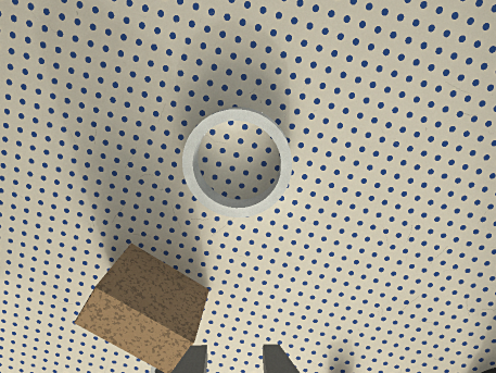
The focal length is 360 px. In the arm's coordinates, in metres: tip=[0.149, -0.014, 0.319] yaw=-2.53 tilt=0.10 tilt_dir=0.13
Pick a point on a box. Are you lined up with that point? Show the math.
Box: at (145, 309)
Where the gripper would land: (257, 168)
Error right in the picture ≈ -0.089 m
Error up in the picture ≈ -0.104 m
Picture right, in the arm's axes = (cos(yaw), sin(yaw)) = (cos(-2.53), sin(-2.53)) = (-0.819, -0.574)
Picture up, in the arm's axes = (-sin(yaw), cos(yaw)) = (0.574, -0.819)
Move = error right · picture right + error up · picture up = -0.089 · (-0.819, -0.574) + (-0.104) · (0.574, -0.819) = (0.013, 0.136) m
Goal = tip + move = (0.149, -0.014) + (0.013, 0.136) = (0.162, 0.122) m
Distance to move = √(0.013² + 0.136²) = 0.137 m
Lined up (within 0.02 m)? 0.137 ≥ 0.02, so no
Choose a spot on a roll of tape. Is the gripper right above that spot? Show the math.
Roll of tape: at (212, 195)
Where the gripper would land: (257, 168)
Error right in the picture ≈ -0.041 m
Error up in the picture ≈ -0.022 m
Picture right, in the arm's axes = (cos(yaw), sin(yaw)) = (cos(-2.53), sin(-2.53)) = (-0.819, -0.574)
Picture up, in the arm's axes = (-sin(yaw), cos(yaw)) = (0.574, -0.819)
Move = error right · picture right + error up · picture up = -0.041 · (-0.819, -0.574) + (-0.022) · (0.574, -0.819) = (0.021, 0.042) m
Goal = tip + move = (0.149, -0.014) + (0.021, 0.042) = (0.170, 0.028) m
Distance to move = √(0.021² + 0.042²) = 0.047 m
Lined up (within 0.02 m)? 0.047 ≥ 0.02, so no
